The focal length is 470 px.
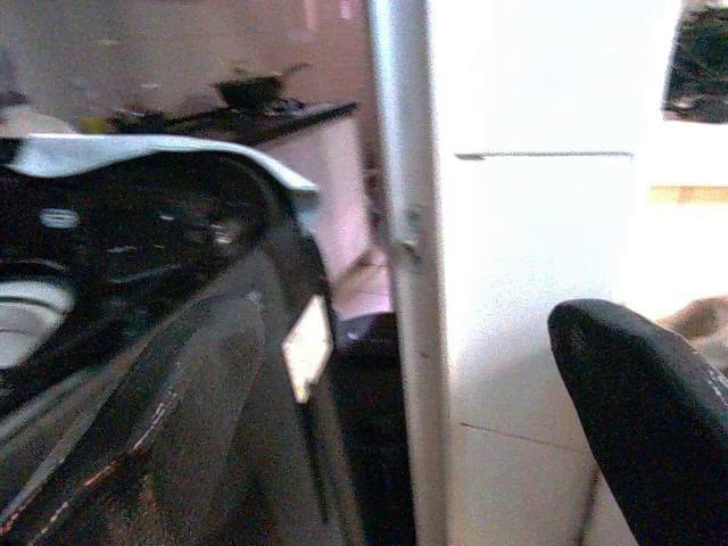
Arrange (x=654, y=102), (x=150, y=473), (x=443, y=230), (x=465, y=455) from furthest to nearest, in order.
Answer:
1. (x=465, y=455)
2. (x=443, y=230)
3. (x=654, y=102)
4. (x=150, y=473)

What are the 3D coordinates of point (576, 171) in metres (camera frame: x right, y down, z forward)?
(0.139, -0.067, 0.307)

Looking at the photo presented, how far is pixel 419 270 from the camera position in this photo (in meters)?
0.40

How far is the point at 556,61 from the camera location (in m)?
0.28

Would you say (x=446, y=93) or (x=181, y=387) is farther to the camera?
(x=446, y=93)

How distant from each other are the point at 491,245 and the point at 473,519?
319mm

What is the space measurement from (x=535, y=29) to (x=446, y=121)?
0.243 feet

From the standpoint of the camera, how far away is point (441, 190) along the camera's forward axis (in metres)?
0.34

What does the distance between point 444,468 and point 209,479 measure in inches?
17.48

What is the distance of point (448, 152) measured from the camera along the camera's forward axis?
1.056 feet

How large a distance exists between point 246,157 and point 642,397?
1.054 ft

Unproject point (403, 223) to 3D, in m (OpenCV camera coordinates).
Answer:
(0.030, -0.041, 0.389)

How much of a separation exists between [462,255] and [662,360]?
0.29 m

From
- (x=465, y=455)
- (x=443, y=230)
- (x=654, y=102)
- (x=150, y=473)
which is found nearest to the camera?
(x=150, y=473)

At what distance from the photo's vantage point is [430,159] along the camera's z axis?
331 mm

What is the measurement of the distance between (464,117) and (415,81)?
42 mm

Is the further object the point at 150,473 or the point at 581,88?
the point at 581,88

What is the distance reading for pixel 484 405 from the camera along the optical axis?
1.410 ft

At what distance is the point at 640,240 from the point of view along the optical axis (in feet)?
1.03

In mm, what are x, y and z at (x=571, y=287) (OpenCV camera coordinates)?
(153, 11, 346)

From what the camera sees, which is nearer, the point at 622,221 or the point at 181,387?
the point at 181,387

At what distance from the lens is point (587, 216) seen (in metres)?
0.32

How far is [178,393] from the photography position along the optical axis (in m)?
0.07
